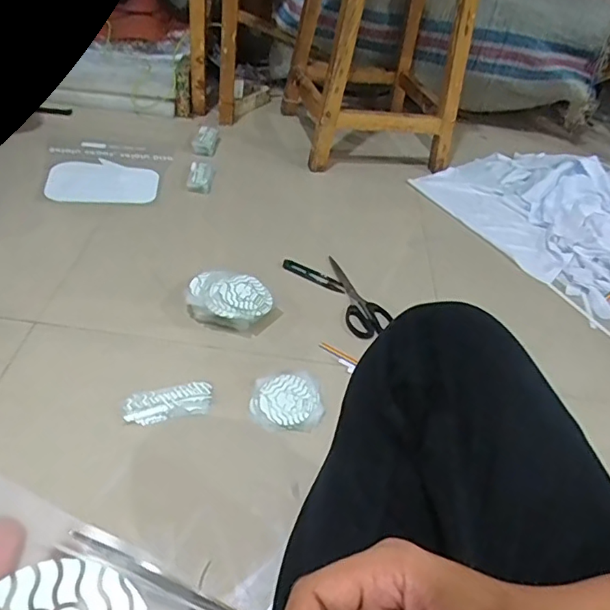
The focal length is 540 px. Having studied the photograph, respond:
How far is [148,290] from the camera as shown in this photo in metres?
0.839

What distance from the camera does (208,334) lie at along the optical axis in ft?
2.595

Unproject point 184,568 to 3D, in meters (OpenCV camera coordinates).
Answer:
(-0.122, 0.267, 0.547)

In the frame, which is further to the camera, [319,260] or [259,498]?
[319,260]

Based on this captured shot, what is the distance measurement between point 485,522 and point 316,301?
1.722 ft

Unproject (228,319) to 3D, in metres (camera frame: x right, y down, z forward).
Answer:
(-0.110, 0.020, 0.772)

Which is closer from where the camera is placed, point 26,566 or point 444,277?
point 26,566

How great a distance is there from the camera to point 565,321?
0.933 meters

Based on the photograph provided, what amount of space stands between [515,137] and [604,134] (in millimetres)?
327

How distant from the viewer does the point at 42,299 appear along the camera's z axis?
79.6cm

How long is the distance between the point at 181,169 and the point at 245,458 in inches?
26.31

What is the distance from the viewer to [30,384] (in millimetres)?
691

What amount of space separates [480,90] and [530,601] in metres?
1.383

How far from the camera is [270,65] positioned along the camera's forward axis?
58.33 inches

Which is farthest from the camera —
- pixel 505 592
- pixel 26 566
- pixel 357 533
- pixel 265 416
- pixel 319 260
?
pixel 319 260

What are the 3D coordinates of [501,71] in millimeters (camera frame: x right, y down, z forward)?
(476, -566, 1308)

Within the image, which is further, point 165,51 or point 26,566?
point 165,51

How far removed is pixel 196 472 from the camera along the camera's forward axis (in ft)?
2.056

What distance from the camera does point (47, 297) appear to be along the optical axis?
0.801m

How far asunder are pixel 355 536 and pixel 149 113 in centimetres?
117.1

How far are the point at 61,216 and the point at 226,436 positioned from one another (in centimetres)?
53.9

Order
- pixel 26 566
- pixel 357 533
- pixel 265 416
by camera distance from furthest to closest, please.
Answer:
pixel 265 416 > pixel 357 533 > pixel 26 566

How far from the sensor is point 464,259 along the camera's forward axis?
40.77 inches
